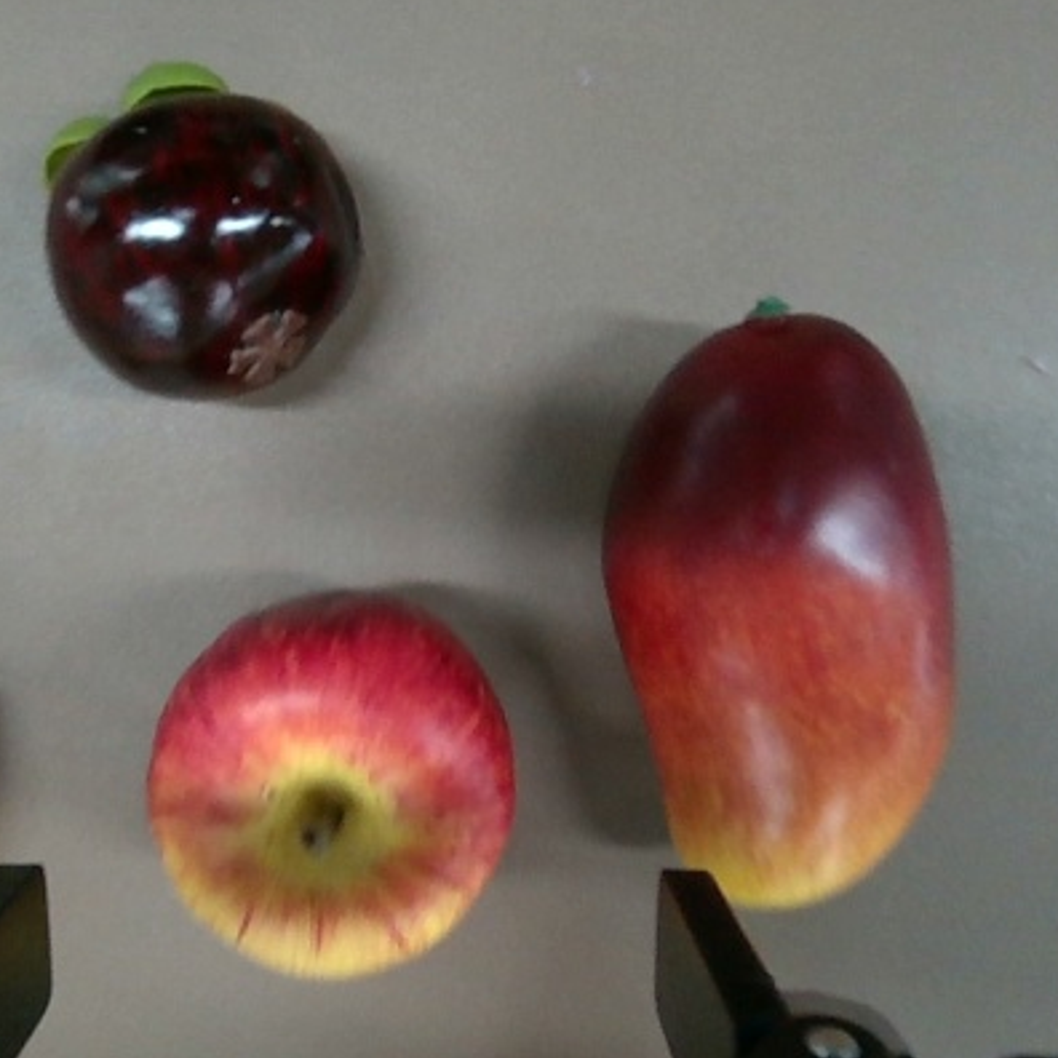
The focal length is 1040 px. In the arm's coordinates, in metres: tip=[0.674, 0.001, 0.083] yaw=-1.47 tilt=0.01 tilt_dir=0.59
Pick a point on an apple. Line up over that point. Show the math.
Apple: pixel (335, 765)
Spot straight below the gripper: (360, 869)
Error right in the image: about -0.004 m
Error up in the image: about 0.020 m
Image right, in the arm's axes = (cos(yaw), sin(yaw)) = (cos(-1.47), sin(-1.47)) = (0.101, -0.995)
Image up, in the arm's axes = (-sin(yaw), cos(yaw)) = (0.995, 0.101)
Move = error right * image right + error up * image up = -0.004 * (0.101, -0.995) + 0.020 * (0.995, 0.101) = (0.019, 0.006) m
Target = tip + move = (0.674, 0.001) + (0.019, 0.006) = (0.693, 0.007) m
Distance to move = sqrt(0.019^2 + 0.006^2) = 0.01992 m
Lined up before the move (within 0.02 m)? 0.01992 < 0.02, so yes
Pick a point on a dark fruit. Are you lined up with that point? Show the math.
Dark fruit: pixel (204, 228)
Spot straight below the gripper: (360, 869)
Error right in the image: about -0.025 m
Error up in the image: about 0.116 m
Image right, in the arm's axes = (cos(yaw), sin(yaw)) = (cos(-1.47), sin(-1.47)) = (0.101, -0.995)
Image up, in the arm's axes = (-sin(yaw), cos(yaw)) = (0.995, 0.101)
Move = error right * image right + error up * image up = -0.025 * (0.101, -0.995) + 0.116 * (0.995, 0.101) = (0.113, 0.037) m
Target = tip + move = (0.674, 0.001) + (0.113, 0.037) = (0.787, 0.038) m
Distance to move = sqrt(0.113^2 + 0.037^2) = 0.119 m
Lined up (within 0.02 m)? 0.119 >= 0.02, so no
